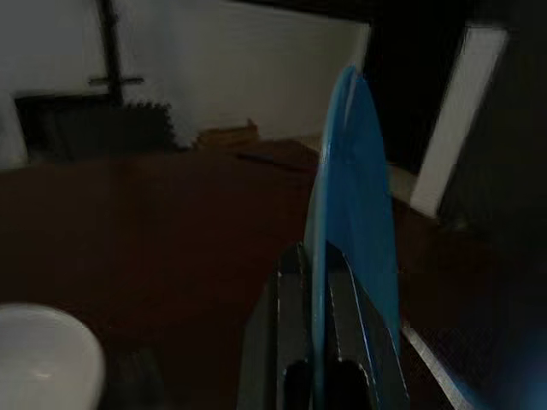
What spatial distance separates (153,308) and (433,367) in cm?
26.6

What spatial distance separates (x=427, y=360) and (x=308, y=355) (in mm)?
303

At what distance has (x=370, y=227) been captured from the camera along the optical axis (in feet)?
0.634

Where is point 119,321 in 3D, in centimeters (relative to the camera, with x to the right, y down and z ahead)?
(-14.4, 10.8, 31.1)

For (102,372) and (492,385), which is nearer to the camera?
(102,372)

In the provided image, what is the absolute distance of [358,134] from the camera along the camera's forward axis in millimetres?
175

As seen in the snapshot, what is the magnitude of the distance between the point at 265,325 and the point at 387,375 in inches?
1.03

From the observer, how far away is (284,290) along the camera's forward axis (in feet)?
0.261

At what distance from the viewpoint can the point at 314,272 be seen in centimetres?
8.2

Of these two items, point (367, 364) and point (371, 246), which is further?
point (371, 246)

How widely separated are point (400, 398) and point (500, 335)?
0.371 m

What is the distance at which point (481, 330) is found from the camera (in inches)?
14.08

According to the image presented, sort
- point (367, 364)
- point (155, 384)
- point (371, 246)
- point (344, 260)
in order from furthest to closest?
point (155, 384) > point (371, 246) > point (344, 260) > point (367, 364)

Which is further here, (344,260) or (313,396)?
(344,260)

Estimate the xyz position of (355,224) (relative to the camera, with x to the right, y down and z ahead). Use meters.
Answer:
(0.041, 0.011, 0.181)

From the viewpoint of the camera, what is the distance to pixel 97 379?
0.227 meters

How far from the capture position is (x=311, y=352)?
69 mm

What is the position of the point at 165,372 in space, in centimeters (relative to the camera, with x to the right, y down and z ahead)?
(-8.8, 13.4, 26.9)

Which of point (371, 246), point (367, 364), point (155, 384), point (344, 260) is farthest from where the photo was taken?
point (155, 384)

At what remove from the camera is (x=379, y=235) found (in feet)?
0.662

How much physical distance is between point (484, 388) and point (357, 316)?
30.2 centimetres

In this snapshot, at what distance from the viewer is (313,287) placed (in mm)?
80
